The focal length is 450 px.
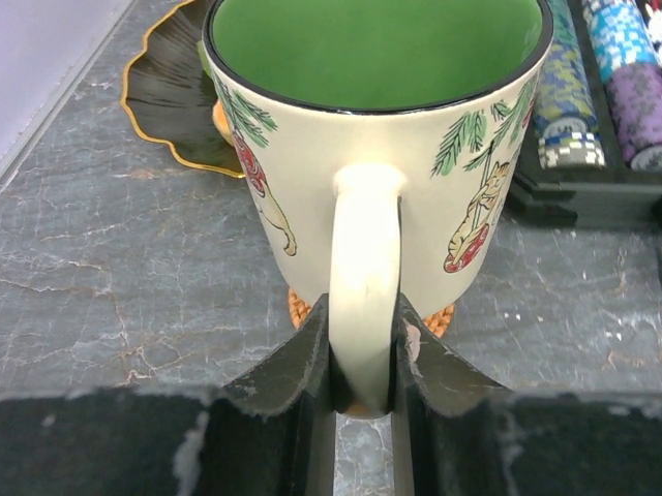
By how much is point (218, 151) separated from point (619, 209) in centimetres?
27.9

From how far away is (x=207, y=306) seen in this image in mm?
300

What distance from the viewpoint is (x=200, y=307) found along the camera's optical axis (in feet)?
0.983

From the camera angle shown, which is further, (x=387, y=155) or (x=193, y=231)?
(x=193, y=231)

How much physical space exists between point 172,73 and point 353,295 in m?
0.359

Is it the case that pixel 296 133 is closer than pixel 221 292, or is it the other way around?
pixel 296 133

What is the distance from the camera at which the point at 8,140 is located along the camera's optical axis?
460 mm

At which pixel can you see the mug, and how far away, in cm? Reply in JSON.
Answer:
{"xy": [377, 124], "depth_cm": 10.3}

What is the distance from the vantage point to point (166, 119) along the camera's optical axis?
1.171ft

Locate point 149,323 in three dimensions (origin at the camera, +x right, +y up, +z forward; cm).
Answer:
(-11.6, -4.9, 29.8)

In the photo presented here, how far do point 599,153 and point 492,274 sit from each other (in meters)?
0.098

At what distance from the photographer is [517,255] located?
292 mm

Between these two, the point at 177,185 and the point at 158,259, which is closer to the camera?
the point at 158,259

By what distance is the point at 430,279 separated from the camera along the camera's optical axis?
157mm

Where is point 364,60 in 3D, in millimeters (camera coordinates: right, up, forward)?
(14, 76, 180)

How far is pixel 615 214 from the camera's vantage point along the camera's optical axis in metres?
0.269

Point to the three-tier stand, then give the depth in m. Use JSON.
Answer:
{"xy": [162, 103], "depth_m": 0.370}

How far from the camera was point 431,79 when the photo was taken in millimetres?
179

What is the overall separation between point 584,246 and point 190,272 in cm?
26.9
